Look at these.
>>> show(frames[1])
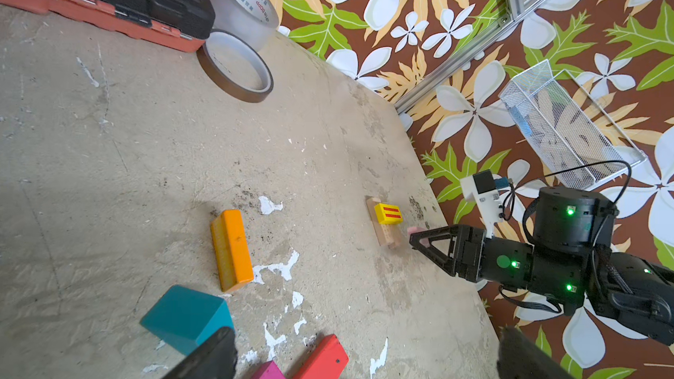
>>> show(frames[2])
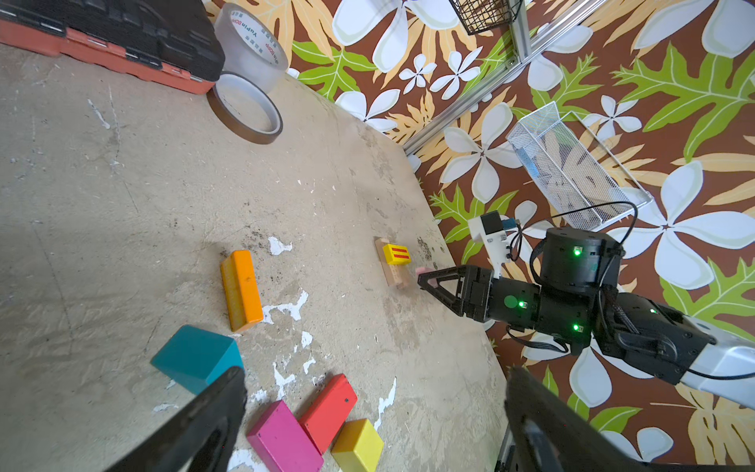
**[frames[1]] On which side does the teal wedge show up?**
left

